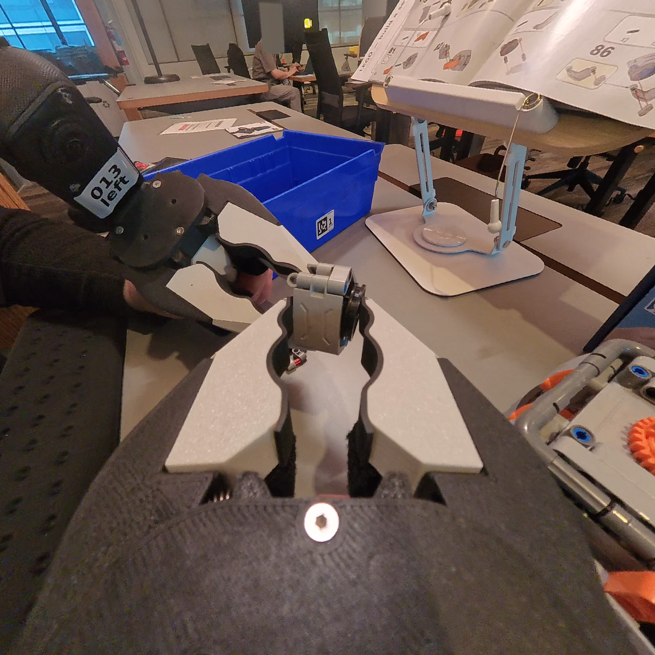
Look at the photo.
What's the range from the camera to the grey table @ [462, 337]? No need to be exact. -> Around 29 cm.
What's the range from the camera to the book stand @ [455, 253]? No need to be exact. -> Around 39 cm.
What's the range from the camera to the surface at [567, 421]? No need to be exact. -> Around 11 cm.
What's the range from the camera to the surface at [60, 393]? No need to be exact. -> Around 24 cm.
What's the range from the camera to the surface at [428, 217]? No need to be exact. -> Around 46 cm.
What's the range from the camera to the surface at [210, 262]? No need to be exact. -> Around 20 cm.
